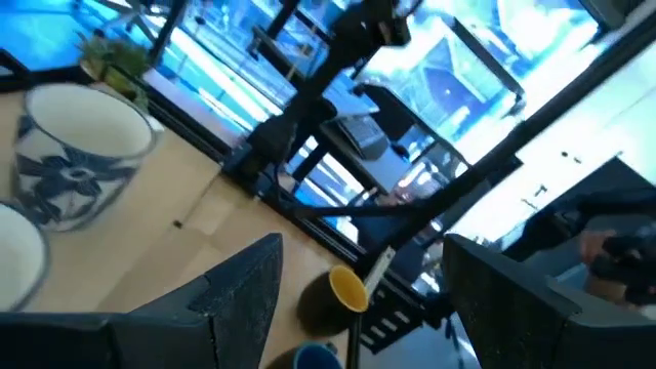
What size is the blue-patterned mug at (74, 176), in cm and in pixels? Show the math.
Physical size ~ 12.6 cm
Edges: (61, 230), (97, 91)
Apparent size = sqrt((97 - 61)**2 + (230 - 91)**2) = 144 px
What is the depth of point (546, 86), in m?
3.451
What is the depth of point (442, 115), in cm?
364.2
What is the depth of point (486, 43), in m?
3.352
